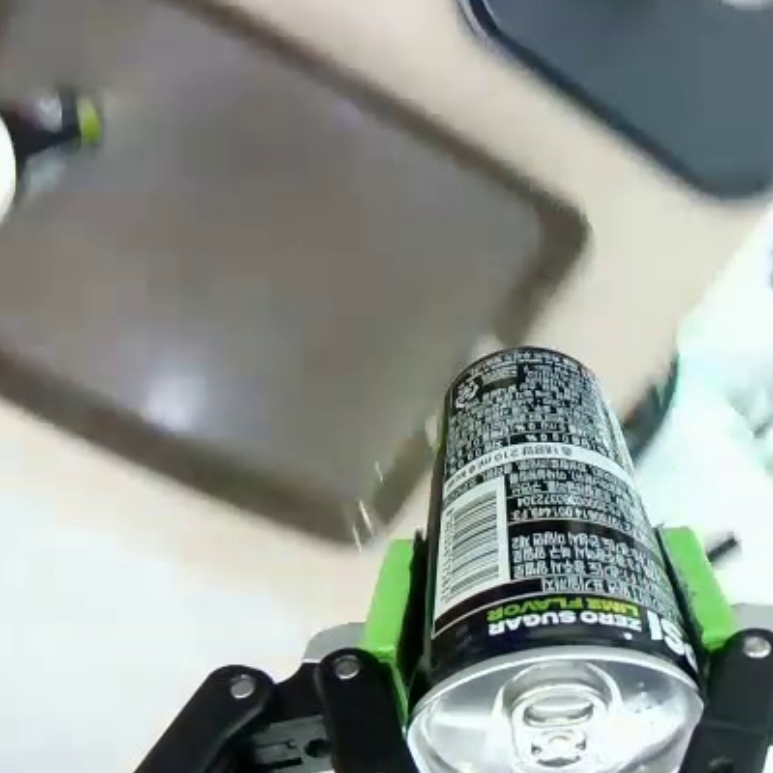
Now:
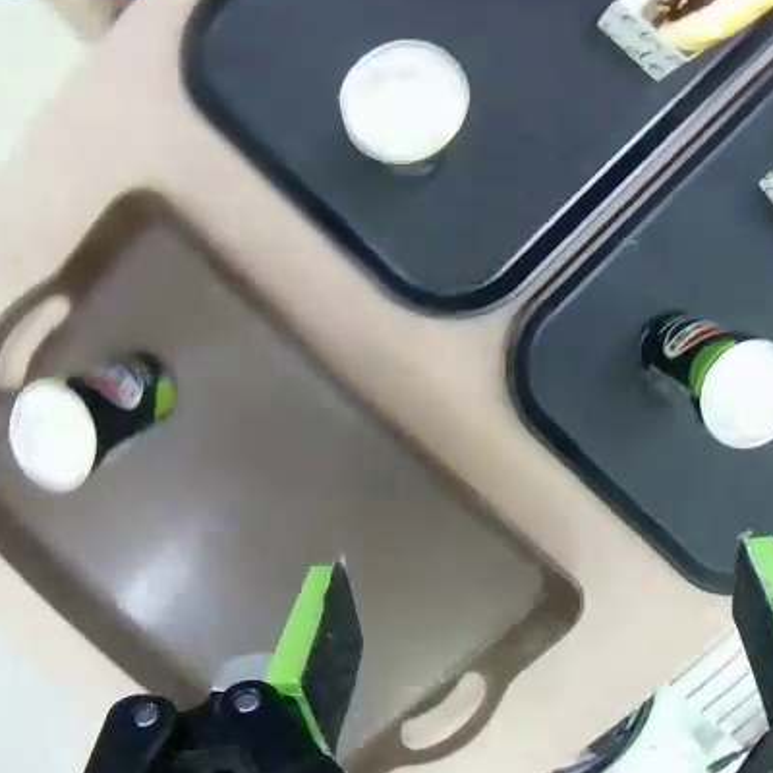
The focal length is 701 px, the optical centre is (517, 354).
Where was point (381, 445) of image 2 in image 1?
[337, 101]
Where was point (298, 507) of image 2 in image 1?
[261, 197]
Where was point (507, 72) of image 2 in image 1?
out of view
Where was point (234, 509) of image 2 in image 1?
[194, 221]
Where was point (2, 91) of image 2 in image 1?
out of view
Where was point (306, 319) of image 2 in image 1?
out of view
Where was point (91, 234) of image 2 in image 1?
out of view
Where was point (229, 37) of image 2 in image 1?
out of view
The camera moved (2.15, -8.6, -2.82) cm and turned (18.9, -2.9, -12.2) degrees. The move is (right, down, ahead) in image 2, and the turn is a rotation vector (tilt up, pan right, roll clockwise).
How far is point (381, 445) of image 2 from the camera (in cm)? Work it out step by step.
In image 1: (337, 101)
Lens distortion: too large to triangulate
Depth ≈ 42.0 cm
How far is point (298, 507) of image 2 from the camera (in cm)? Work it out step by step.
In image 1: (261, 197)
Lens distortion: too large to triangulate
Depth ≈ 42.2 cm
